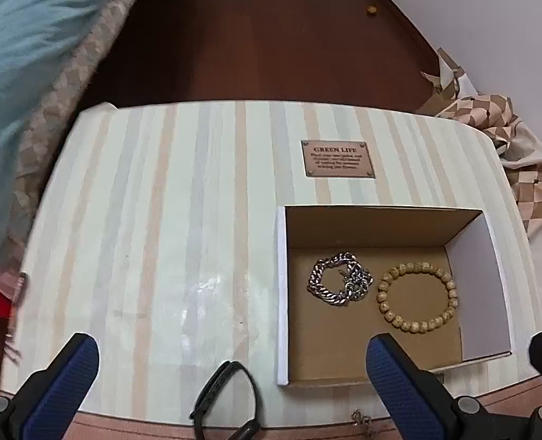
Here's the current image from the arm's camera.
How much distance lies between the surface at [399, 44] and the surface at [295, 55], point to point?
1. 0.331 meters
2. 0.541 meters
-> 2
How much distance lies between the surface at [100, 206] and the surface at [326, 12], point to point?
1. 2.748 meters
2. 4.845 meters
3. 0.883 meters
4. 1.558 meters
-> 4
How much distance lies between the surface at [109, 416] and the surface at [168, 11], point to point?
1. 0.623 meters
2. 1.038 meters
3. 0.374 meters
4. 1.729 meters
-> 4
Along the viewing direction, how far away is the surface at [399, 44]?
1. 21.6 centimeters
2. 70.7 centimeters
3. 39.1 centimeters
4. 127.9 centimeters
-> 4
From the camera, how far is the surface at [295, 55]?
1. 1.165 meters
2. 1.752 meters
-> 1
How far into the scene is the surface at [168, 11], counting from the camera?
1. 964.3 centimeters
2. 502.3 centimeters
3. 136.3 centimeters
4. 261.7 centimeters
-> 3
